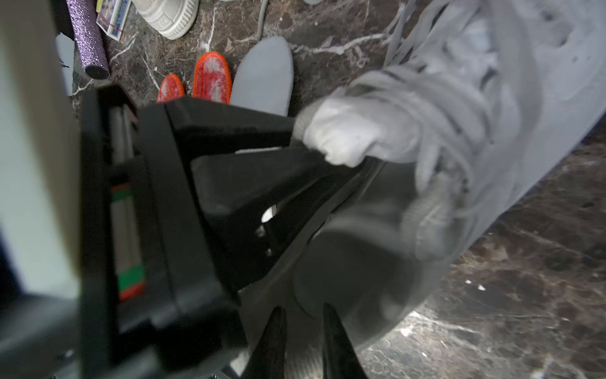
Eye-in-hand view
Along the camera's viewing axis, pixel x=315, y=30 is 215 millimeters out.
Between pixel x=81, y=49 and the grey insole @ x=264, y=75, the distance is 417 millimeters.
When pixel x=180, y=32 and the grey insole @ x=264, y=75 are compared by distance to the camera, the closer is the grey insole @ x=264, y=75.
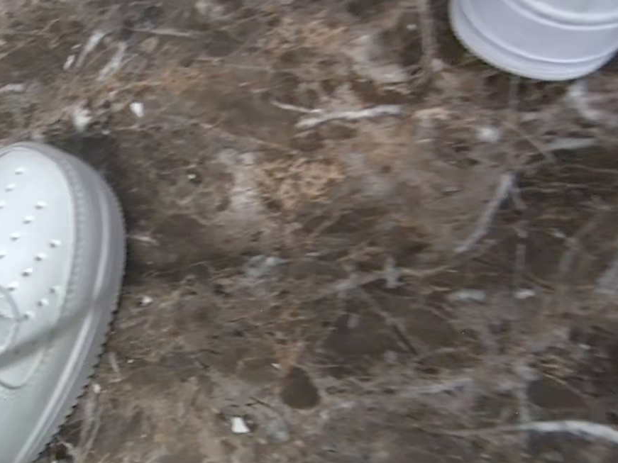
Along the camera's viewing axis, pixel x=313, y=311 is 223 millimeters out.
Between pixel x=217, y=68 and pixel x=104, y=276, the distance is 123 millimeters.
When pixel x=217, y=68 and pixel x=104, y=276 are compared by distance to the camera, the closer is pixel x=104, y=276.
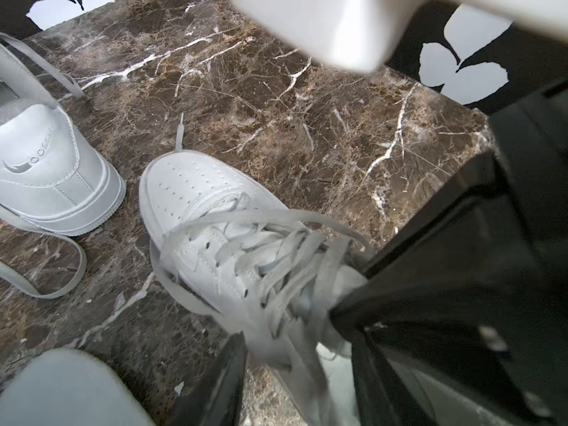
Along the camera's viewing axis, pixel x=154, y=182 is 175 millimeters out.
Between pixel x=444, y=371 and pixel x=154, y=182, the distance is 187 millimeters.
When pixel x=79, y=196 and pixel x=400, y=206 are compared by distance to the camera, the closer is pixel x=79, y=196.
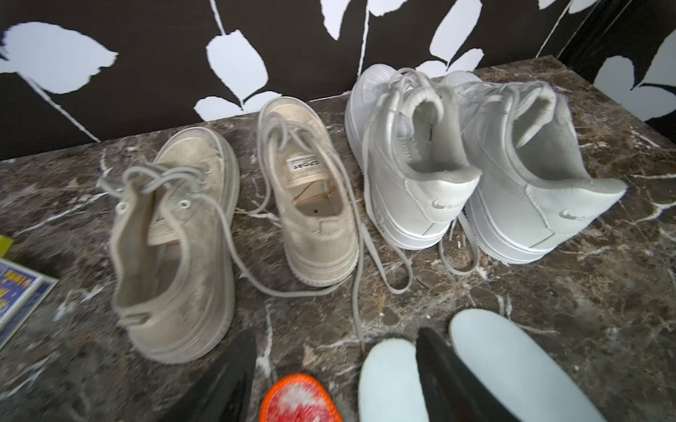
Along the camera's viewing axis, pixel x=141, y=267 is 205 millimeters out.
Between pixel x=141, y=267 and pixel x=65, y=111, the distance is 298 millimeters.
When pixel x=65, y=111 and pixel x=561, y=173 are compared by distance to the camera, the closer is pixel x=561, y=173.
